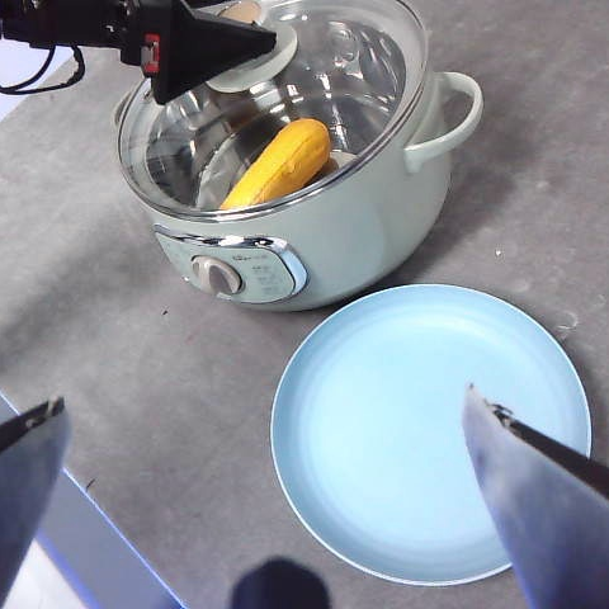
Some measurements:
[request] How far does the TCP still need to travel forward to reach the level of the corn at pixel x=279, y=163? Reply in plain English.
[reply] The axial distance from the jaws to the corn at pixel x=279, y=163 is 13.6 inches.
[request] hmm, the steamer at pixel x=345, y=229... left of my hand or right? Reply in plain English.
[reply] To line up with the steamer at pixel x=345, y=229, the gripper must shift right.
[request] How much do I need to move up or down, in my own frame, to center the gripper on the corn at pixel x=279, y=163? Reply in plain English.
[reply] To line the gripper up with the corn at pixel x=279, y=163 in its own frame, it must move 0.5 inches up.
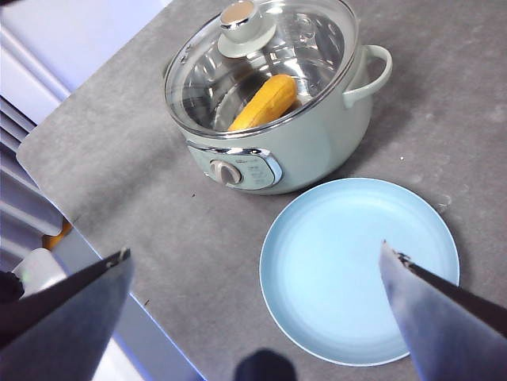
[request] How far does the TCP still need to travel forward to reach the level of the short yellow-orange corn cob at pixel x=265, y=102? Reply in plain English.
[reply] The axial distance from the jaws to the short yellow-orange corn cob at pixel x=265, y=102 is 13.6 inches.
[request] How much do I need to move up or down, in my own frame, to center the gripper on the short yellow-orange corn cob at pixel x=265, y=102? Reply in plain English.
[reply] To line the gripper up with the short yellow-orange corn cob at pixel x=265, y=102 in its own frame, it must move 0.4 inches up.
